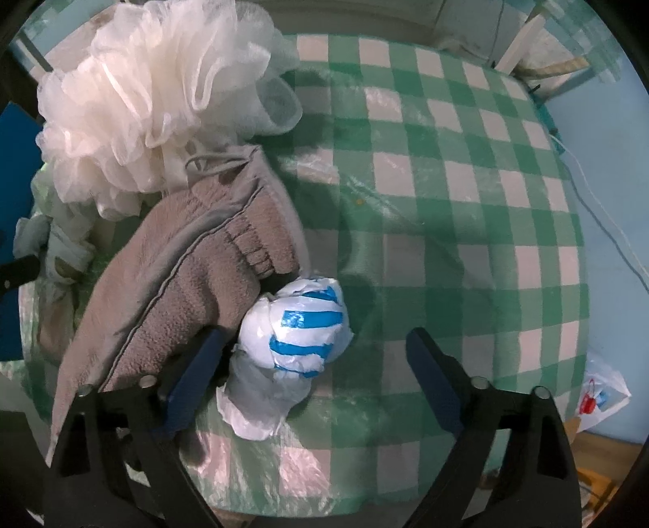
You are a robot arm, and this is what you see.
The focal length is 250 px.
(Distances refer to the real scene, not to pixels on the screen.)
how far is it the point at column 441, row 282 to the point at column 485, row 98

20.9 cm

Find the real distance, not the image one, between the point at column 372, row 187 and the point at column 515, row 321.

15.4 cm

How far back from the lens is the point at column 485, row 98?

17.3 cm

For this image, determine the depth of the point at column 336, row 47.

17.3 cm

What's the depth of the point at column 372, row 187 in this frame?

16.6 cm

